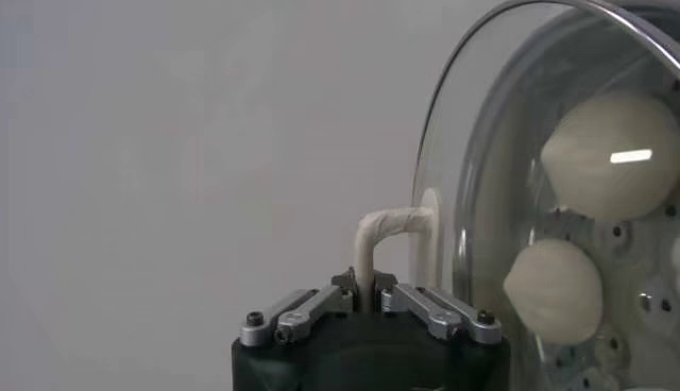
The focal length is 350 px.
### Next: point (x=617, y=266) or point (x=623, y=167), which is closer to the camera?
point (x=623, y=167)

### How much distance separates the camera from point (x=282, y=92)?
469 mm

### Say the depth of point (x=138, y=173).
452 mm

